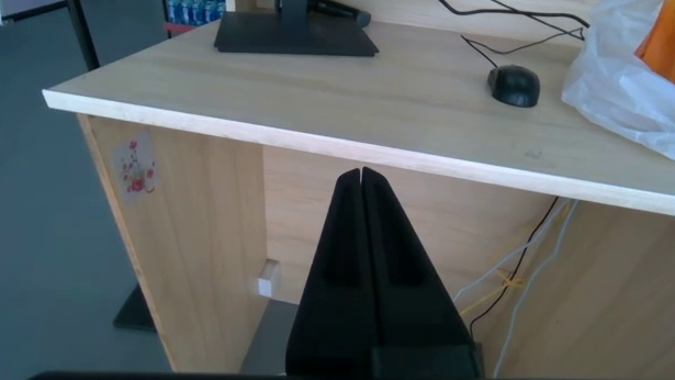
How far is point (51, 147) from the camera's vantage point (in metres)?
1.65

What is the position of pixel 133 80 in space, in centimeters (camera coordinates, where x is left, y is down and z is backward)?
(21.2, -11.3, -36.6)

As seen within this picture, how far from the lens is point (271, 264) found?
103.3 centimetres

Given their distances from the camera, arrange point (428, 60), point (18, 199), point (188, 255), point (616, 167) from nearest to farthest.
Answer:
1. point (616, 167)
2. point (428, 60)
3. point (188, 255)
4. point (18, 199)

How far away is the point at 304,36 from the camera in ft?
1.62

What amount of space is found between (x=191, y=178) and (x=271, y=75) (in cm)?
23.3

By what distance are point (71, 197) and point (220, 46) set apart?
1.39 meters

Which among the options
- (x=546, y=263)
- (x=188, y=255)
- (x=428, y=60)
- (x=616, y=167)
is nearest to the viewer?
(x=616, y=167)

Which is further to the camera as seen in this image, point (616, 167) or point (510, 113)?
point (510, 113)

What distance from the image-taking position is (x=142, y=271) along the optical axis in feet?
1.55

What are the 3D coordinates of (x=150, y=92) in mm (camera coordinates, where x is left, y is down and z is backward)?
(183, -94, -346)

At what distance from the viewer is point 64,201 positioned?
1429 millimetres

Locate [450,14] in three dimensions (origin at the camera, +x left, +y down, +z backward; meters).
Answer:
(-0.200, -0.311, -0.642)

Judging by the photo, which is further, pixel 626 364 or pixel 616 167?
pixel 626 364

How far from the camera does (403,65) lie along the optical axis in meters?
0.46

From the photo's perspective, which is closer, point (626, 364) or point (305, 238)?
point (626, 364)

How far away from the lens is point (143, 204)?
448 millimetres

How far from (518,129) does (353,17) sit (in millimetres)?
364

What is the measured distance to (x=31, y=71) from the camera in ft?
6.89

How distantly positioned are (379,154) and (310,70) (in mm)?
175

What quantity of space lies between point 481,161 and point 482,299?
84.6 cm

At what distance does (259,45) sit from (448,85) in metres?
0.24

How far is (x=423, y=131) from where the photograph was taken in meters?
0.33
